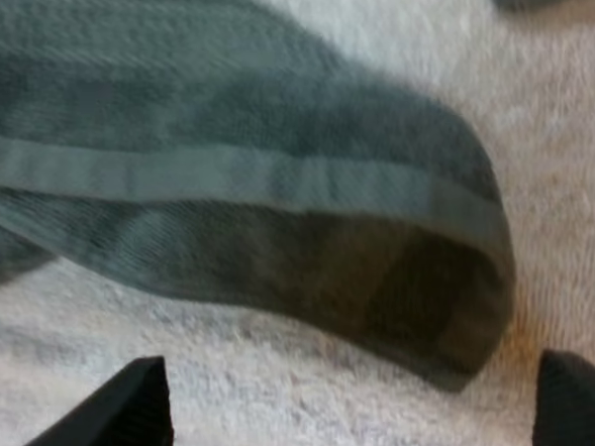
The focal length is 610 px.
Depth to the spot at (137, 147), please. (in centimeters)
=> Approximately 17.1 cm.
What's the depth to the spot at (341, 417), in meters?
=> Approximately 0.239 m.
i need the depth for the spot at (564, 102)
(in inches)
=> It's 8.9 in away.
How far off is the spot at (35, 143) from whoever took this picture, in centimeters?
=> The spot at (35, 143) sits about 17.4 cm away.
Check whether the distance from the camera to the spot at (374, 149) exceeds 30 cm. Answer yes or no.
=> No.
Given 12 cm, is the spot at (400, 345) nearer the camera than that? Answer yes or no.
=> No.
